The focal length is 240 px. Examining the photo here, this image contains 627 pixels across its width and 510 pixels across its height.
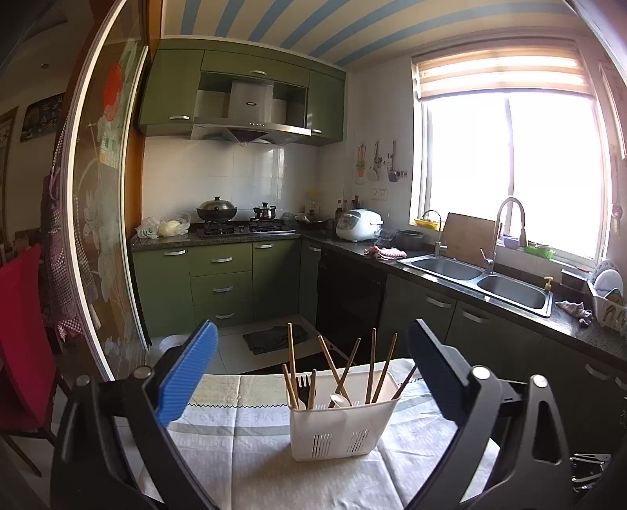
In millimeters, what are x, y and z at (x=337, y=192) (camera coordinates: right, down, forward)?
(247, -605, 2183)

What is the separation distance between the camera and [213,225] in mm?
1773

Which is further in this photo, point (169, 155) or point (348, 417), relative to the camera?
point (169, 155)

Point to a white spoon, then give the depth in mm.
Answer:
(340, 399), 255 mm

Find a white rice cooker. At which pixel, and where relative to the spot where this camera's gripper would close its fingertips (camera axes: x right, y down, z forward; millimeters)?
(358, 224), offset (310, -253, 1436)

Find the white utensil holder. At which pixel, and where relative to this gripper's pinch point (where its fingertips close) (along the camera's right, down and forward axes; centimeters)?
[340,423], offset (3.7, 17.3, 11.8)

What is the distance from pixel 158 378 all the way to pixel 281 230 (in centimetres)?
185.2

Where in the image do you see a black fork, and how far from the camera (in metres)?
(303, 386), 0.291 metres

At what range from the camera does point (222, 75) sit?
54.23 inches

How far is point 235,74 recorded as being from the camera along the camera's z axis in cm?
139.9

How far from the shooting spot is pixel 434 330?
0.916 m

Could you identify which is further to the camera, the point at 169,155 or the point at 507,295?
the point at 169,155

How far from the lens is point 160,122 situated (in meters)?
1.244

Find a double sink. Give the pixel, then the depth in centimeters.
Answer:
[482, 276], 97.7 centimeters

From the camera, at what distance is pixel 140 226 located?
143.4cm

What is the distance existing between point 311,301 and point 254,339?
1.756 feet

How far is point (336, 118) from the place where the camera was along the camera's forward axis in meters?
1.941

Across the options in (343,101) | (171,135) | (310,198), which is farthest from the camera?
(310,198)

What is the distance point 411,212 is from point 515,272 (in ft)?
2.831

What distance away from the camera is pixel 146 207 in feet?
5.420

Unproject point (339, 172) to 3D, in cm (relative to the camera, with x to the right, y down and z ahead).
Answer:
(26.6, -79.2, 215.4)

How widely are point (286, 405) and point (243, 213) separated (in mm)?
1939

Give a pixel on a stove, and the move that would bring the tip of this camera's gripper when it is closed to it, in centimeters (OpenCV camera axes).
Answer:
(242, 227), offset (-54.1, -26.7, 171.1)
